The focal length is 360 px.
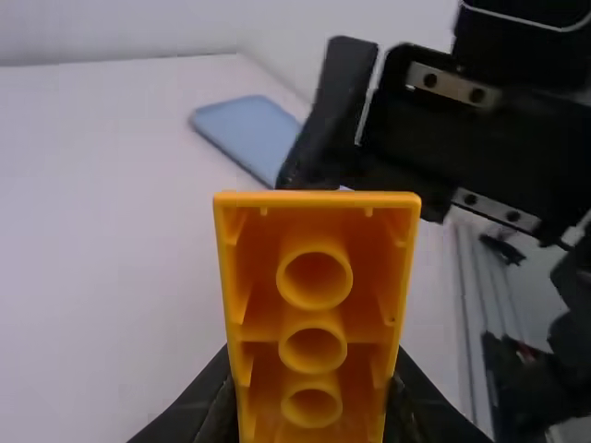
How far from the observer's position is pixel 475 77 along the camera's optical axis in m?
0.142

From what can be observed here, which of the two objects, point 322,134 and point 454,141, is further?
point 454,141

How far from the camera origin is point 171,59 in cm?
65.7

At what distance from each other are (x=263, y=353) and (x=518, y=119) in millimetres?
131

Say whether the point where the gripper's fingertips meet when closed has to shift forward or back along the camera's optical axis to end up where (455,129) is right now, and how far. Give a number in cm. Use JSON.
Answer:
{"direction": "forward", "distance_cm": 5.7}

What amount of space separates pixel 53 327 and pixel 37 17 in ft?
1.277

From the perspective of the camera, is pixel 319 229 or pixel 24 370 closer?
pixel 319 229

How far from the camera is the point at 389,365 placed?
0.072m

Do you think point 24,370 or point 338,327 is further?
point 24,370

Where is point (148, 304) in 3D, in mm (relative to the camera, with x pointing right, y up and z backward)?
(-133, -68, -307)

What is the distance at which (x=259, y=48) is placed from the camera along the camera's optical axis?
35.32 inches

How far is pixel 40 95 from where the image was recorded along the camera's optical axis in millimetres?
404

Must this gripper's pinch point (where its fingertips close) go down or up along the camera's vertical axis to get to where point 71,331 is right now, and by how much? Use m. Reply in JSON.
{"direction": "down", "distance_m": 0.043}

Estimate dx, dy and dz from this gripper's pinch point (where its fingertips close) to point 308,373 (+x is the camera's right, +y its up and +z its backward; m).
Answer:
(0.001, 0.002, 0.017)

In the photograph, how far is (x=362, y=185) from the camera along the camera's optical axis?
17.4 centimetres

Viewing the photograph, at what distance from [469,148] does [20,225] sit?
333 millimetres

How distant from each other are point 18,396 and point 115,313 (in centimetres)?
7.9

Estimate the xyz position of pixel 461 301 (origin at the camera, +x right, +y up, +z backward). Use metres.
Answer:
(0.265, -0.128, -0.603)

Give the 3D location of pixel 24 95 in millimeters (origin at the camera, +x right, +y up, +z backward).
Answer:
(-306, 142, -391)

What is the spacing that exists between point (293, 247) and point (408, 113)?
11.4 centimetres

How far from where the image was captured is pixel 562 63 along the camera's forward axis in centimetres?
12.6

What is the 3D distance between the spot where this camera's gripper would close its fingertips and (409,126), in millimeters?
110

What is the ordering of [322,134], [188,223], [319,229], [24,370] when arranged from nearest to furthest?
1. [319,229]
2. [322,134]
3. [24,370]
4. [188,223]

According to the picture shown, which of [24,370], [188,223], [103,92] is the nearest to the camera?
[24,370]

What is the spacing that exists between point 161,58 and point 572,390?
75.2 centimetres

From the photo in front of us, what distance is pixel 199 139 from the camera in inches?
20.67

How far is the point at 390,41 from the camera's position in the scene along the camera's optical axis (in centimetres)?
82.1
